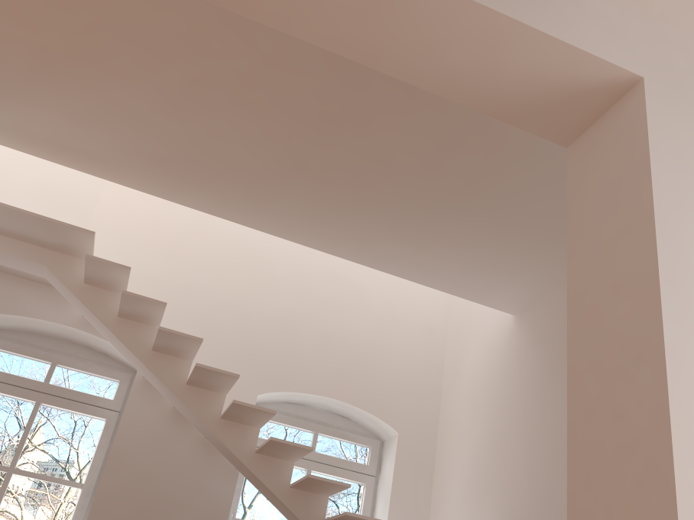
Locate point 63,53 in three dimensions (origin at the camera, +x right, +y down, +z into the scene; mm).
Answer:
(-1542, -1125, 3719)

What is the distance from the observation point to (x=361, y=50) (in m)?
2.84

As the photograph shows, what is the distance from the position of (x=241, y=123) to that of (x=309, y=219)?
977 mm

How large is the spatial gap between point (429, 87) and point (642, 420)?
1.62 metres

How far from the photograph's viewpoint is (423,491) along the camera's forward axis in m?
5.82

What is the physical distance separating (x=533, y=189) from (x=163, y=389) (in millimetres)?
2913

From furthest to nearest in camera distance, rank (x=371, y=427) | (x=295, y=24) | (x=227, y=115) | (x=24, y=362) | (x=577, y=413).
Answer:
(x=24, y=362) → (x=371, y=427) → (x=227, y=115) → (x=295, y=24) → (x=577, y=413)

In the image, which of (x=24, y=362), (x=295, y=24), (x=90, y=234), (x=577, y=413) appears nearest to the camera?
(x=577, y=413)

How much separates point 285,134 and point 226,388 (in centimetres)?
188

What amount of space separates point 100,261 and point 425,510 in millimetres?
3366

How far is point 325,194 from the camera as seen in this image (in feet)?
14.6

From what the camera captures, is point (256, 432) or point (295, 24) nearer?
point (295, 24)

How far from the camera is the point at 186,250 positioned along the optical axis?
6036 mm

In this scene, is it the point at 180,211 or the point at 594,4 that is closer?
the point at 594,4

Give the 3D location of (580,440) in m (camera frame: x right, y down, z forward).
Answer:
(0.82, 0.63, 2.36)

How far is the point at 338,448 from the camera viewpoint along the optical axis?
7.91m

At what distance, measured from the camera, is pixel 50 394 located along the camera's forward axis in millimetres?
5449

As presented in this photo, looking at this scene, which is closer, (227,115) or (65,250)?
(227,115)

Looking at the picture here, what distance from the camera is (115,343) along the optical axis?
493 centimetres

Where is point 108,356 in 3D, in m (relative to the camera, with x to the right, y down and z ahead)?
(-2.01, 0.81, 5.74)

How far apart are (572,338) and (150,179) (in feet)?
10.2

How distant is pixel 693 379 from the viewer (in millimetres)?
2099

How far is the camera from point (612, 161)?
8.97ft
